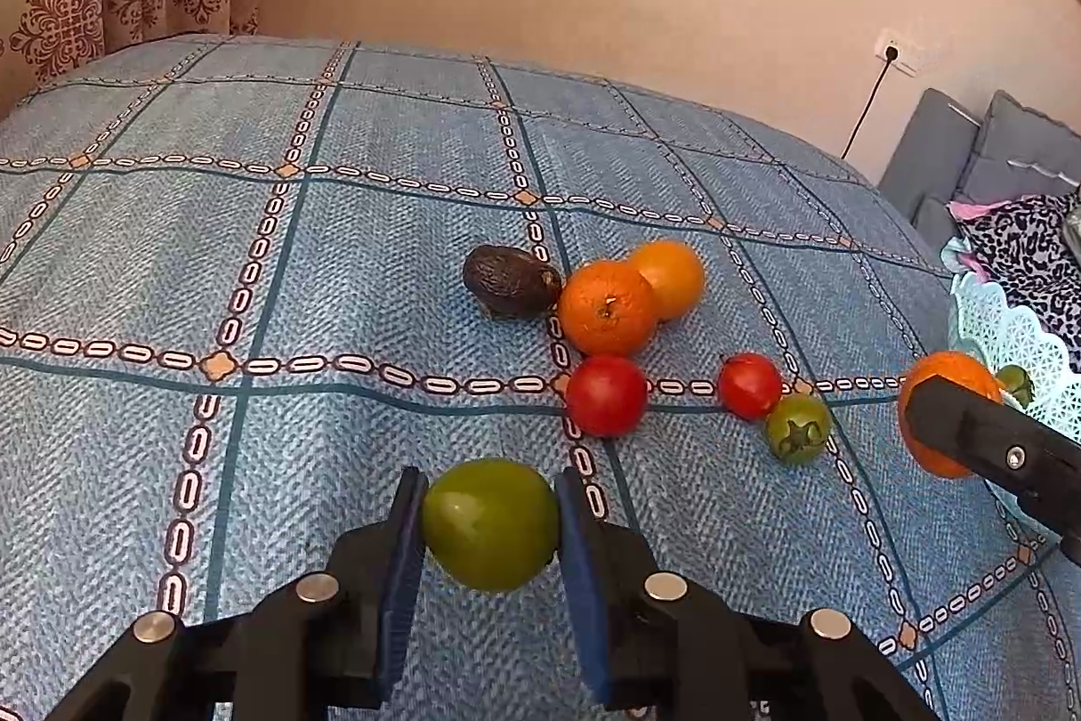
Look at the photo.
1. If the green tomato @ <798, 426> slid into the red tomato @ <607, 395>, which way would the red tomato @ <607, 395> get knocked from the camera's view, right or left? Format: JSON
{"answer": "left"}
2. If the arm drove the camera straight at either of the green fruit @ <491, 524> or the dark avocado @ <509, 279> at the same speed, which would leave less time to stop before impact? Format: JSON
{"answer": "the green fruit"}
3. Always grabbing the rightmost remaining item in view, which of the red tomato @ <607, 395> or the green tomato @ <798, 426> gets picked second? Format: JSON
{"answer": "the red tomato"}
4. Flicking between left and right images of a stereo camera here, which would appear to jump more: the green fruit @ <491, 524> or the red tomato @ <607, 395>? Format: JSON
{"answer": "the green fruit"}
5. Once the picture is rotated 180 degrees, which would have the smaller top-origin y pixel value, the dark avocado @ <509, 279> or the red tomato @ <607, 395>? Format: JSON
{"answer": "the red tomato"}
